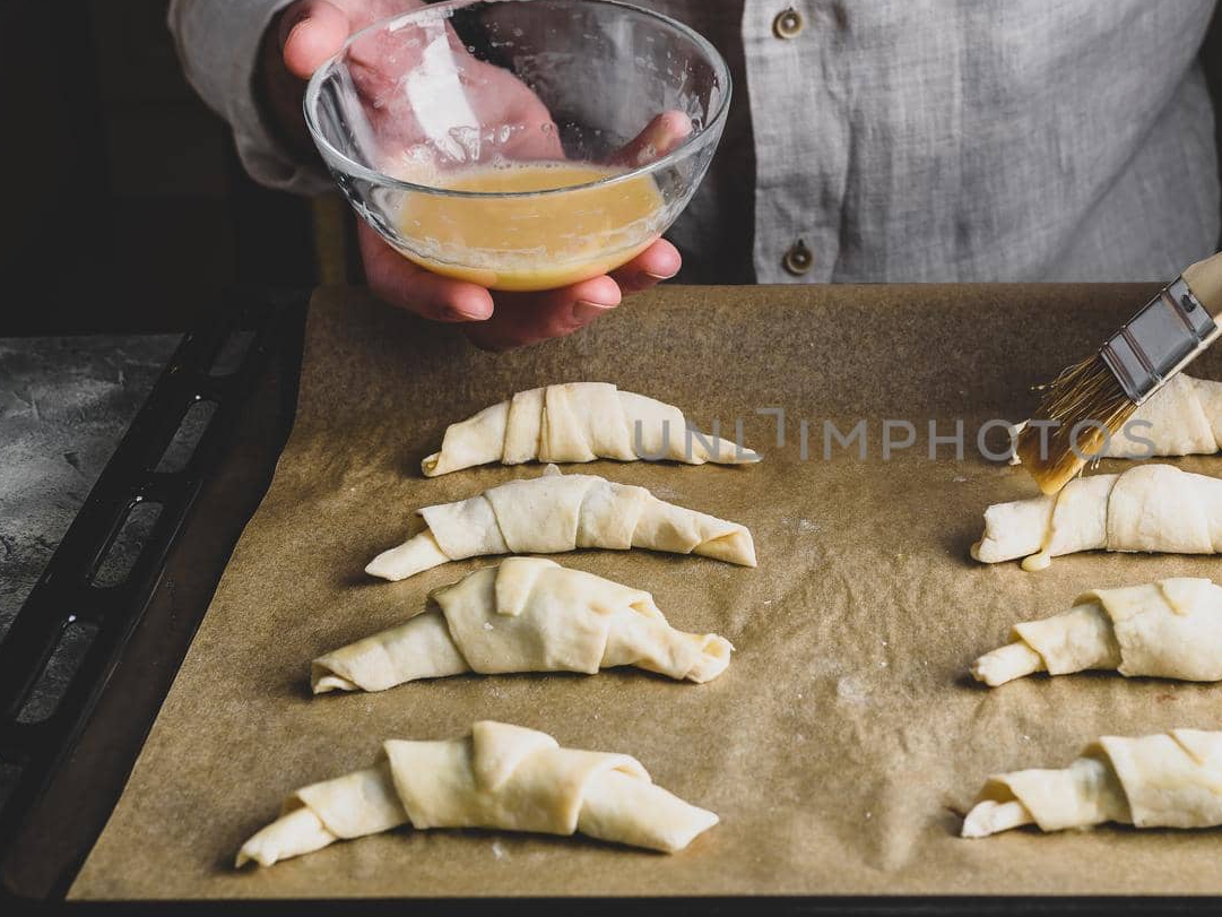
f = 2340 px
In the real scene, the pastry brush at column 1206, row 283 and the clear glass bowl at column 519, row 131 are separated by 22.1 cm, point to point.
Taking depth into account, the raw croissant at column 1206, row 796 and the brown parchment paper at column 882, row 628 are 11.8 cm apart.
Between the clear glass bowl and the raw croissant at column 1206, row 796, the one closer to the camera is the raw croissant.
